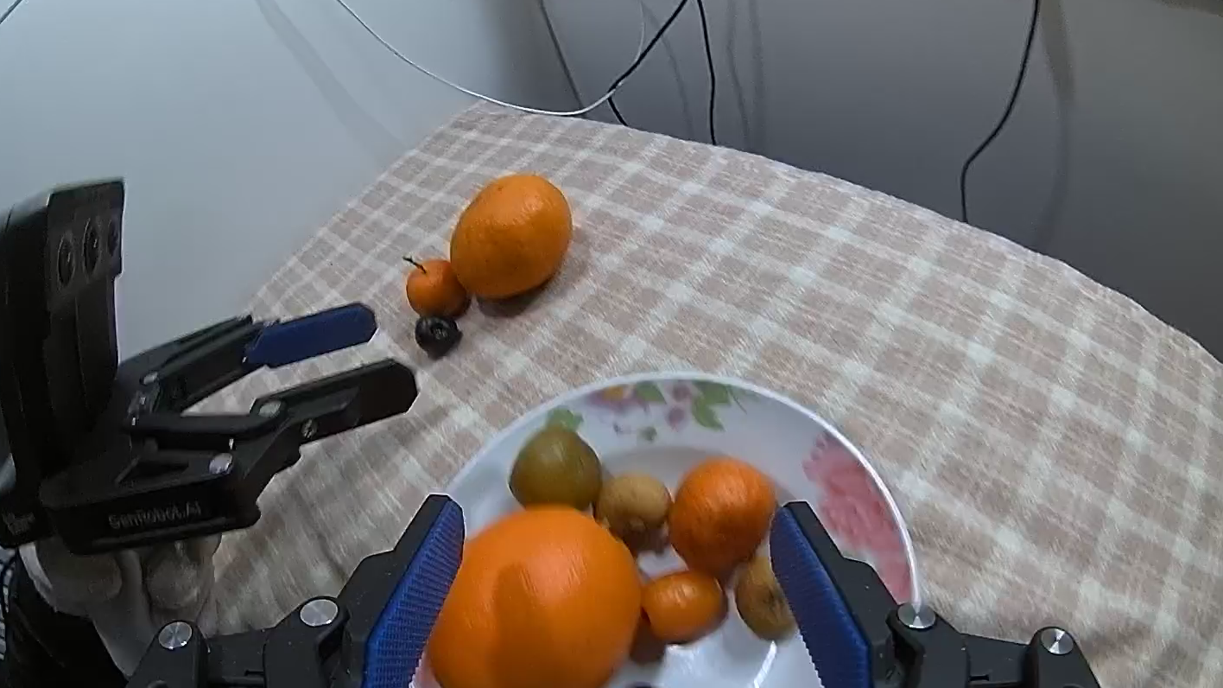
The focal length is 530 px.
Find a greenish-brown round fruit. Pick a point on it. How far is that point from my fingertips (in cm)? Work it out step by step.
Where the fingertips would meet: at (617, 516), depth ≈ 12.9 cm
Greenish-brown round fruit: at (555, 468), depth ≈ 18.2 cm
Forward = object depth - fingertip depth = 18.2 - 12.9 = 5.3 cm
Right of the fingertips ≈ -2.1 cm
Down from the fingertips ≈ -0.2 cm
Straight-line distance = sqrt(forward^2 + right^2 + down^2) = sqrt(5.3^2 + (-2.1)^2 + (-0.2)^2) = 5.7 cm
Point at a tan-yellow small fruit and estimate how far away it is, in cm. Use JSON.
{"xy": [633, 503], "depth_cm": 18.2}
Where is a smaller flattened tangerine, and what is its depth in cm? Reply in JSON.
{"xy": [683, 602], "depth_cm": 16.0}
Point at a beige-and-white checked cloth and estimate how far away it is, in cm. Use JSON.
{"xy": [912, 308], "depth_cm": 22.7}
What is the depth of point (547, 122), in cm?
41.7
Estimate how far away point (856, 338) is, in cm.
22.7
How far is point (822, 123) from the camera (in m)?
0.417
